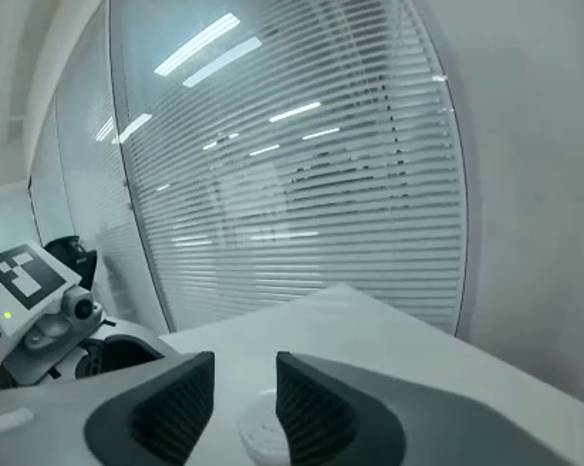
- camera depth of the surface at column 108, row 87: 683 millimetres
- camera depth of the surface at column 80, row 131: 884 millimetres
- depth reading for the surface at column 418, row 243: 491 millimetres
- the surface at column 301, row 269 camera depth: 595 millimetres
